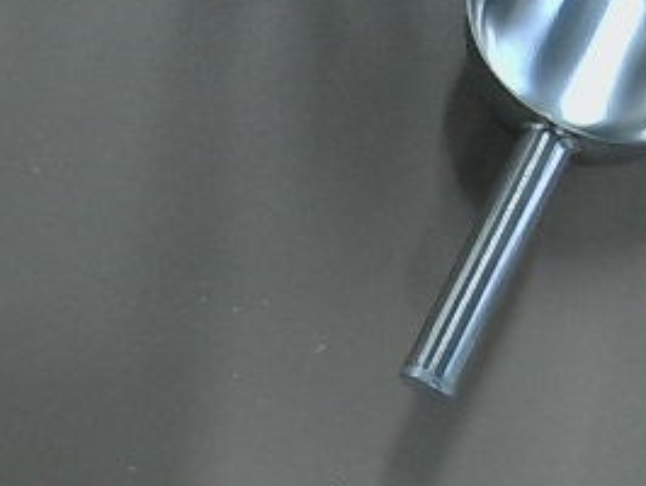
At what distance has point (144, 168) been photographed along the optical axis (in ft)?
1.35

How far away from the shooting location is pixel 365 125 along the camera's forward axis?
417mm

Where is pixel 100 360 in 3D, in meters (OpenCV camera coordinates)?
(-0.079, 0.042, 0.398)

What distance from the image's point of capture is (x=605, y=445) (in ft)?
1.30

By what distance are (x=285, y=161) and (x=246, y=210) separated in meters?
0.02

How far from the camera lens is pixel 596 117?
1.278 ft

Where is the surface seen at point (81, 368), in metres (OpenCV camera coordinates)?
(-0.086, 0.045, 0.397)

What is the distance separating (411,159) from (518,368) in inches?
3.36

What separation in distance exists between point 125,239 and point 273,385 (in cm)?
7.5

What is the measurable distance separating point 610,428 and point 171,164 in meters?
0.18

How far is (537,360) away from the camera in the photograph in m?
0.40

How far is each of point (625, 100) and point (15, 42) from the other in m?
0.22

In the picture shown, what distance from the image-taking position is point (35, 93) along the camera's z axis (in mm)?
415

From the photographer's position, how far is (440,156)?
0.41 meters

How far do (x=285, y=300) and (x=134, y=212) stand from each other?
6.3 cm

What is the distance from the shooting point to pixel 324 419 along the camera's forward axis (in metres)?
0.40

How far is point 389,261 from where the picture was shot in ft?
1.34

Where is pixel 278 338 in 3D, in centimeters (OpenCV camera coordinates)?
(-1.6, 3.4, 40.1)
